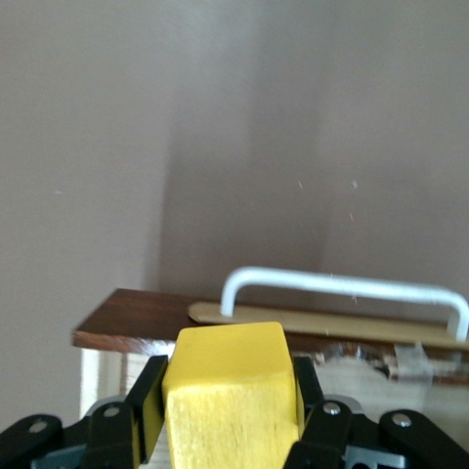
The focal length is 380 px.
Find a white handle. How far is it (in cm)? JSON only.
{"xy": [419, 293], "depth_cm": 24.5}
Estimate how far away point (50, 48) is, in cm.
33.5
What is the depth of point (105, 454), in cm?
8.8
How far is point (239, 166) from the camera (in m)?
0.366
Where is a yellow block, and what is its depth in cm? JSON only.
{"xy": [228, 385], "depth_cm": 13.1}
